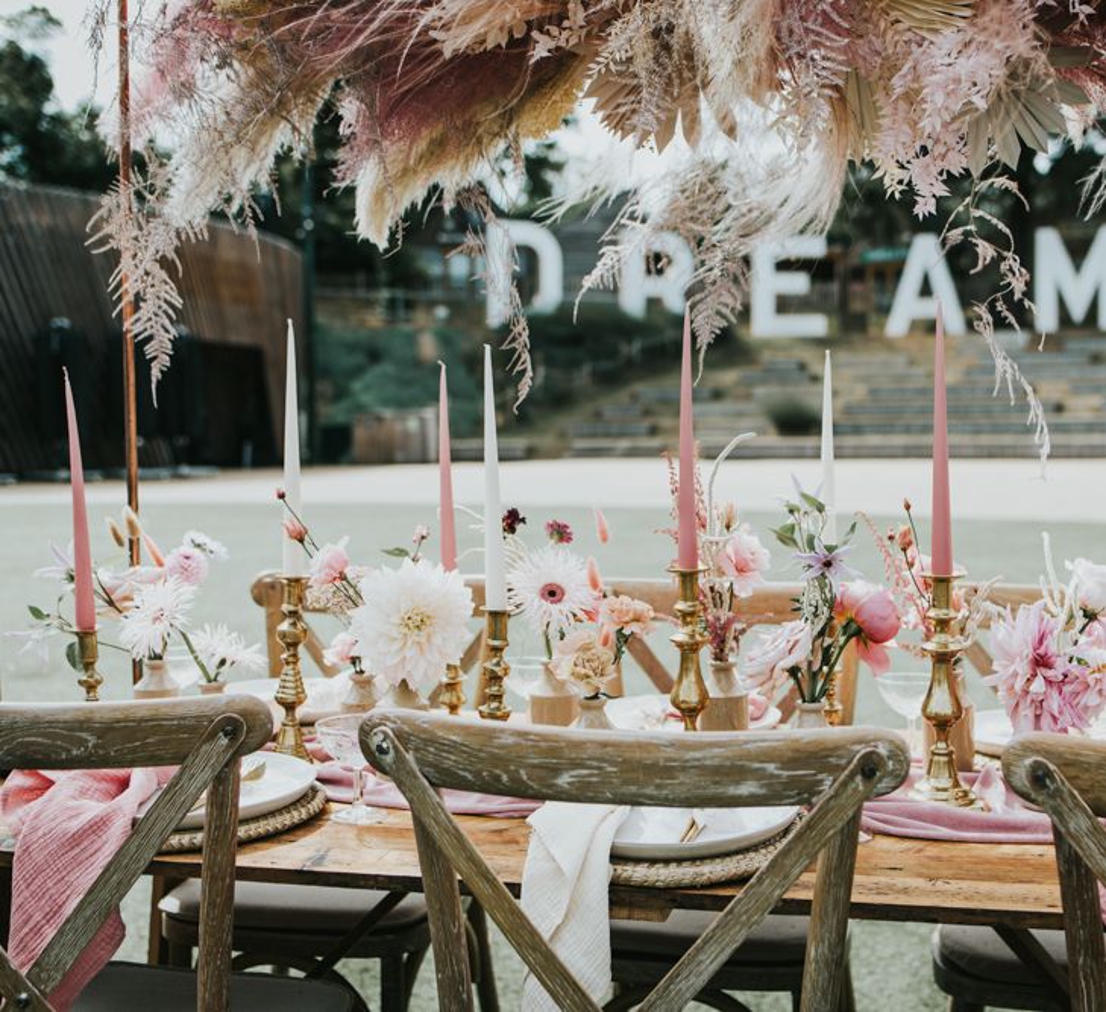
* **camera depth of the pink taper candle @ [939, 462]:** 79.1 in
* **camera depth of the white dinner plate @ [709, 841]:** 73.8 in
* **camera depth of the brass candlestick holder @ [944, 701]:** 81.9 in
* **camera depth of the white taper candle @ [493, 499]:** 83.8 in
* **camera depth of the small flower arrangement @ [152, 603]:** 88.5 in
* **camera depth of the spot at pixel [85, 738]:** 69.2 in
